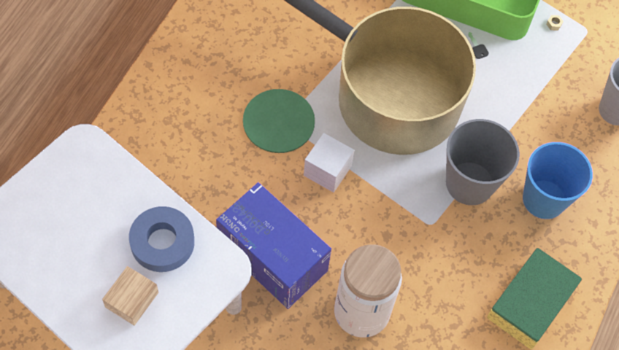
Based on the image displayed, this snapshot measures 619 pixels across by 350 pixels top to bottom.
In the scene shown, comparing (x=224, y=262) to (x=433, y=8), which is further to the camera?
(x=433, y=8)

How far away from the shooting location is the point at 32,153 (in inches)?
61.74

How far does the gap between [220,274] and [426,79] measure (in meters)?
0.45

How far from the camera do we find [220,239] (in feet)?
3.95

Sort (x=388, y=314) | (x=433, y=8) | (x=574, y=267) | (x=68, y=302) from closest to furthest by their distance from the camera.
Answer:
(x=68, y=302), (x=388, y=314), (x=574, y=267), (x=433, y=8)

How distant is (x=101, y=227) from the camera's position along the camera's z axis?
3.946ft

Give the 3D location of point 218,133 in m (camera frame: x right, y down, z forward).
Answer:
(-0.119, -0.055, 1.421)

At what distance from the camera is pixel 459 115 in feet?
4.60

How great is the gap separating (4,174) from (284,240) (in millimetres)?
466

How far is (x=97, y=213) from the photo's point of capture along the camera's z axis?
1210 millimetres

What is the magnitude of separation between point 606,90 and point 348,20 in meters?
0.36

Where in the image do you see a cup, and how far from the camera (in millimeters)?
(479, 160), 1405 millimeters

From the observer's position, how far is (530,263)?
132.0cm

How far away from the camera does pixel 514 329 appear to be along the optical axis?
1.29 metres

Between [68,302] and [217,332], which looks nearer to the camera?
[68,302]

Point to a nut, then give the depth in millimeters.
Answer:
(552, 25), 1508 millimeters

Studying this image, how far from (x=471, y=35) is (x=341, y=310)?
465 mm

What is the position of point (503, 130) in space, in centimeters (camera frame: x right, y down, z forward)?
(23.9, -5.5, 134.0)

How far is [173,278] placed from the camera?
46.47 inches
